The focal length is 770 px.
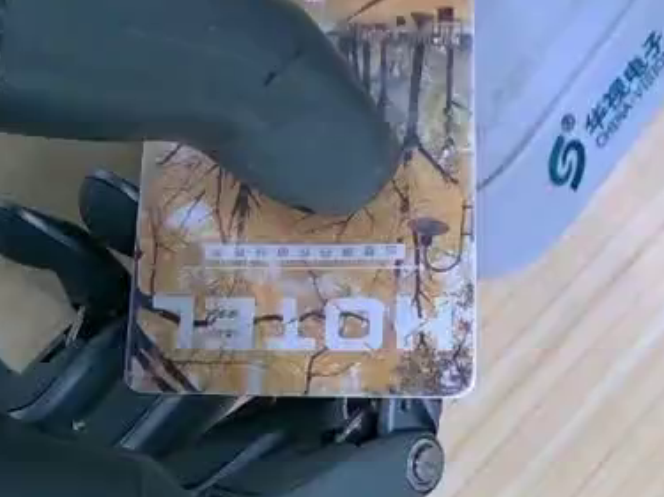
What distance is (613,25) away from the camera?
13.3 centimetres

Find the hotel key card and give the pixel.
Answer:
(305, 285)

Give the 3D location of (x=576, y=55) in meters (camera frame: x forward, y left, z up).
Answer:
(0.133, -0.042, 0.033)

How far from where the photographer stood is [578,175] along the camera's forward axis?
13.6cm

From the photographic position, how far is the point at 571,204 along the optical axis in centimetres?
13.7

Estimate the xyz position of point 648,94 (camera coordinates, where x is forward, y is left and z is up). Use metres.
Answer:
(0.135, -0.057, 0.027)

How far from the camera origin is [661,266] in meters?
0.155

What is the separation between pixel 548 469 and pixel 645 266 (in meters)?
0.047

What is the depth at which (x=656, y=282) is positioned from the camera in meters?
0.155

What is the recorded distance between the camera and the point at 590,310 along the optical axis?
0.504 ft

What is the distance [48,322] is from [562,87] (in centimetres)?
10.5

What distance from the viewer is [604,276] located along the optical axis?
0.504 feet

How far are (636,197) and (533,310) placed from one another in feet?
0.103

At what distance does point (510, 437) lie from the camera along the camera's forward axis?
15.4 cm
